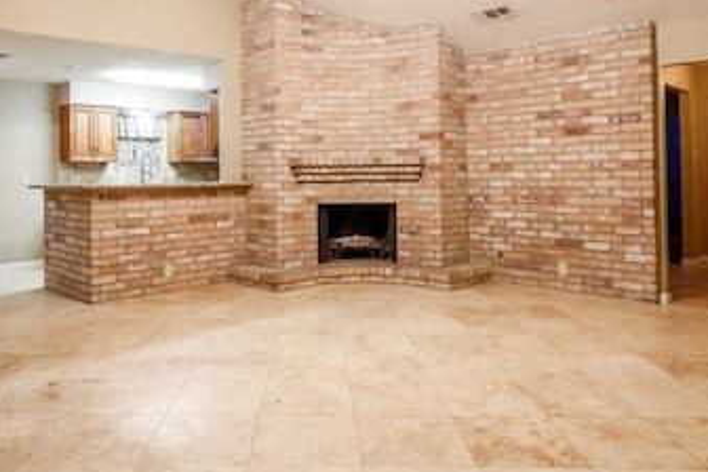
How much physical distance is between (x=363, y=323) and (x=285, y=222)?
1.88 m

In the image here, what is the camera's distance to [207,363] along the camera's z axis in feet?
11.4

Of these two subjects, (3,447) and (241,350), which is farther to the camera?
(241,350)

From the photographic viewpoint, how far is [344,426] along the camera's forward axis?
2700 mm

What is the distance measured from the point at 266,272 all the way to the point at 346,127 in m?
1.81

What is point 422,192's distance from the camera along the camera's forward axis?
6039 mm

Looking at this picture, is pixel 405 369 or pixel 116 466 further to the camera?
pixel 405 369

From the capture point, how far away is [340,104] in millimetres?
6089

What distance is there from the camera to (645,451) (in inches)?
103

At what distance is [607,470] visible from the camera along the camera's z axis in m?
2.44

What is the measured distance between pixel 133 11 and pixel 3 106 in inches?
121

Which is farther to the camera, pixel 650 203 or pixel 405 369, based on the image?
pixel 650 203

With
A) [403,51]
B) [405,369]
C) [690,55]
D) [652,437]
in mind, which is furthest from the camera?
[403,51]

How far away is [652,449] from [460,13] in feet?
13.8

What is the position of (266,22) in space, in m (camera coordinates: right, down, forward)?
(-0.94, -2.26, 5.66)

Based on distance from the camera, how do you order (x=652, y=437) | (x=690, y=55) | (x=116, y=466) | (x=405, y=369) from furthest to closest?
(x=690, y=55) > (x=405, y=369) > (x=652, y=437) > (x=116, y=466)

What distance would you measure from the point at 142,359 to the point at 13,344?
1030mm

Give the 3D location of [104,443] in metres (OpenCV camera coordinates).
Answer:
(-1.08, 0.87, 2.44)

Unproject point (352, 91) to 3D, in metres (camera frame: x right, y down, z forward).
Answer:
(-0.04, -1.60, 6.10)

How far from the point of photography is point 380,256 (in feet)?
21.3

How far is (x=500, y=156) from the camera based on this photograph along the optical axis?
6.12m

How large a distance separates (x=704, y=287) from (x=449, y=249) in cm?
248

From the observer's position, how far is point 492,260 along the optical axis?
20.6 ft
